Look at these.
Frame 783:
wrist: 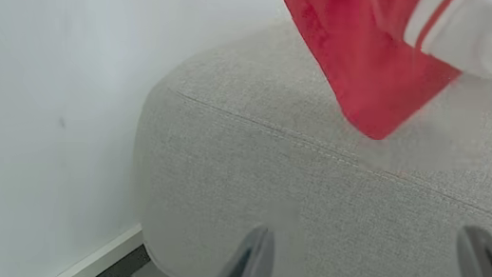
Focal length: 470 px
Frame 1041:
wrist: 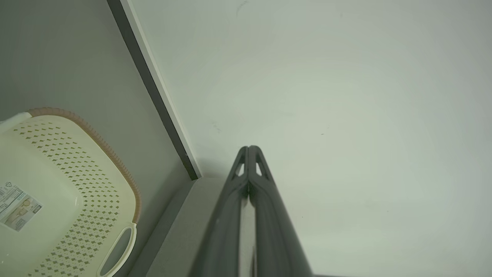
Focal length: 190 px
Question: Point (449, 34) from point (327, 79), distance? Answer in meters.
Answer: 0.244

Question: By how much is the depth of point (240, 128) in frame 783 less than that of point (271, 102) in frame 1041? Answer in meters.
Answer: 0.087

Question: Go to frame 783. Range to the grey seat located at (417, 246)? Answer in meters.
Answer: 0.327

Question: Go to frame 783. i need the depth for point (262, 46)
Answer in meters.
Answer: 0.504

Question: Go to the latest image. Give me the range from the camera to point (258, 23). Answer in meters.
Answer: 0.418

